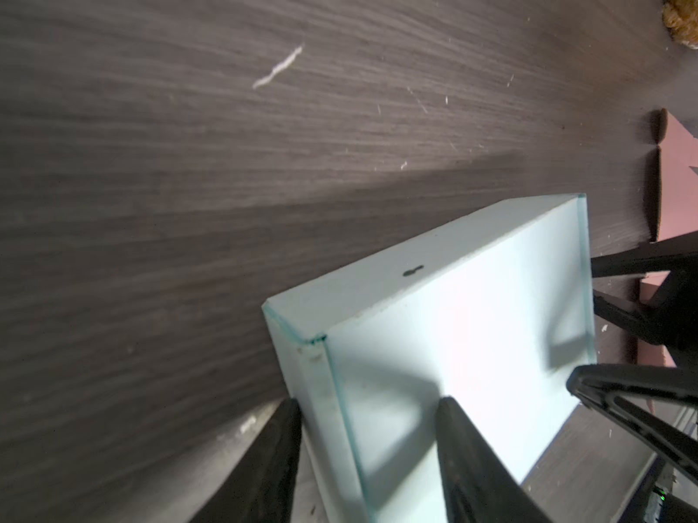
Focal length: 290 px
Is the point at (174, 465) located more distant from the camera compared to the point at (500, 45)?
Options: Yes | No
Answer: No
Can you tell me which is farther away, the point at (83, 297) or the point at (694, 246)?
Options: the point at (83, 297) | the point at (694, 246)
Answer: the point at (694, 246)
How far is the point at (586, 59) located from the point at (83, 297)?
Options: 20 inches | 13 inches
Answer: 13 inches
Please tell me whether the point at (335, 197) or the point at (586, 59) is farther from the camera.
Options: the point at (586, 59) | the point at (335, 197)
Answer: the point at (586, 59)
Distance from the point at (510, 392) to the point at (694, 246)?
Options: 10 inches | 5 inches | 22 inches | 2 inches
Answer: 5 inches
Report the depth value at the point at (510, 392).
Options: 5 inches | 2 inches
Answer: 5 inches
Between the point at (174, 465) and the point at (500, 45), what's the distance?
Options: 20 inches | 9 inches
Answer: 9 inches
